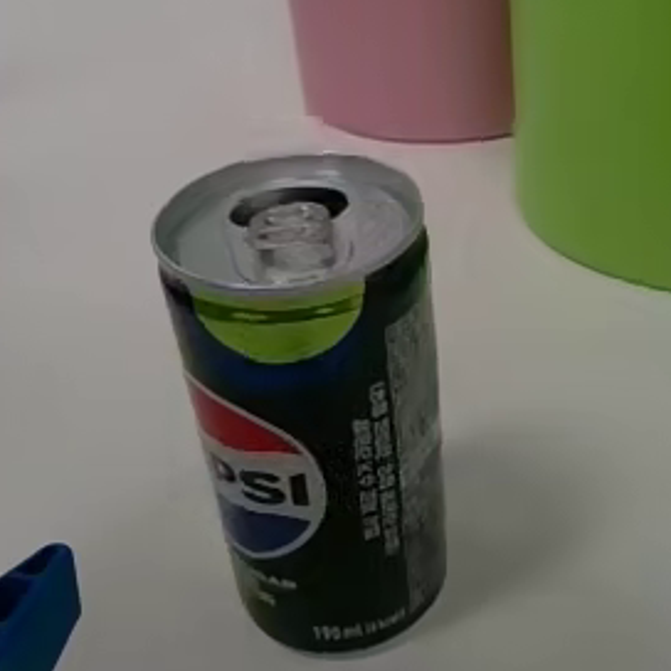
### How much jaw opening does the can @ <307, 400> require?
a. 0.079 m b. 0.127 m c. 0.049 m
c

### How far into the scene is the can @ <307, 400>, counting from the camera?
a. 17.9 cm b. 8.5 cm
a

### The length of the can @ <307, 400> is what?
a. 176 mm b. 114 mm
b

